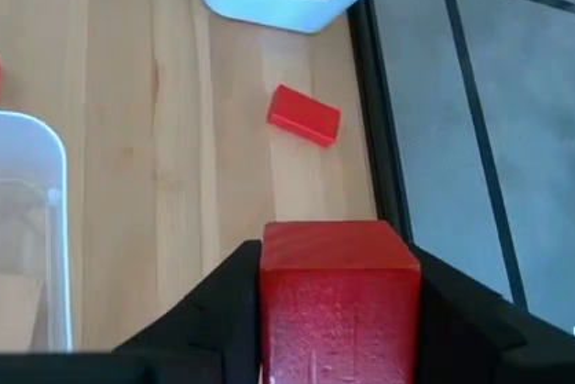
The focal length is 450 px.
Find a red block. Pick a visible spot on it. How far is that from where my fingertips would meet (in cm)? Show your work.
Where the fingertips would meet: pixel (318, 269), depth ≈ 10.9 cm
Red block: pixel (339, 310), depth ≈ 8.6 cm
Ahead = object depth − fingertip depth = 8.6 − 10.9 = -2.3 cm
Right of the fingertips ≈ 0.2 cm
Down from the fingertips ≈ 0.4 cm
Total distance = √(ahead² + right² + down²) = √((-2.3)² + 0.2² + 0.4²) = 2.3 cm
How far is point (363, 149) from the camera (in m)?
0.411
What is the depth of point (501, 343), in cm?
6.1
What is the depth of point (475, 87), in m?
1.806
